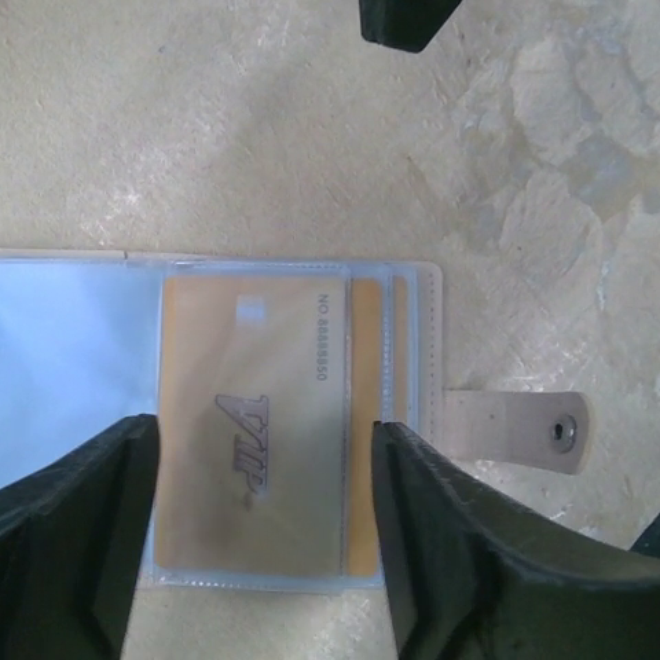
**Question:** In the camera view, which horizontal direction from the beige card holder at pixel (420, 345) is the gripper in? Format: JSON
**Answer:** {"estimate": "left"}

**Question:** Which horizontal direction does the beige card holder at pixel (420, 345) take toward the gold-yellow credit card at pixel (253, 414) in this image, right or left? Format: JSON
**Answer:** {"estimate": "left"}

